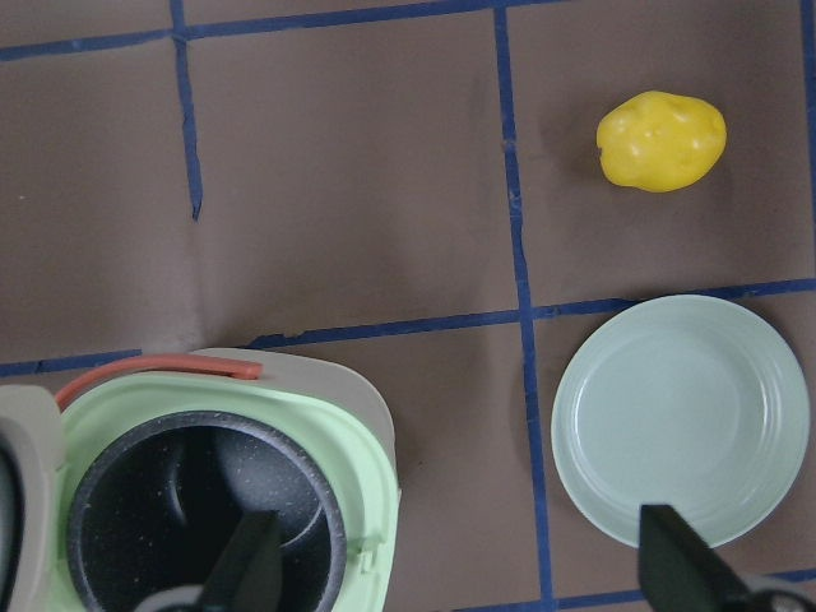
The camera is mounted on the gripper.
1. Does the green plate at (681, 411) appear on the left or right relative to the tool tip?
right
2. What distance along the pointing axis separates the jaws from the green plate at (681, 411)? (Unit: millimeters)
around 299 mm
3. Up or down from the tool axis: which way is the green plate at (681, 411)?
down
